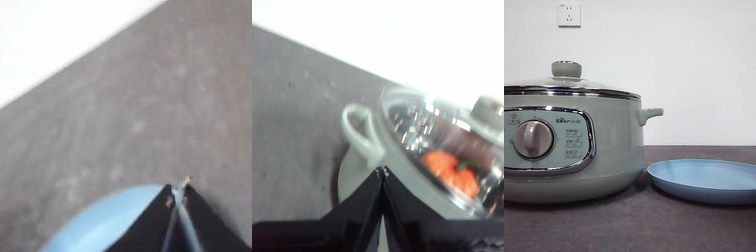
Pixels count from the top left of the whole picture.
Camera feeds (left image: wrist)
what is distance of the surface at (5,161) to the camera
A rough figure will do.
0.68 metres
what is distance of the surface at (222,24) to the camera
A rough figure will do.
0.54 metres
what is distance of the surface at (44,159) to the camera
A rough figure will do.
0.60 metres
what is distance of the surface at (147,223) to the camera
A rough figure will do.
0.10 metres
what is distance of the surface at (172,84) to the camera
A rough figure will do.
0.52 metres
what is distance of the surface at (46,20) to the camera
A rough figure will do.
0.80 metres
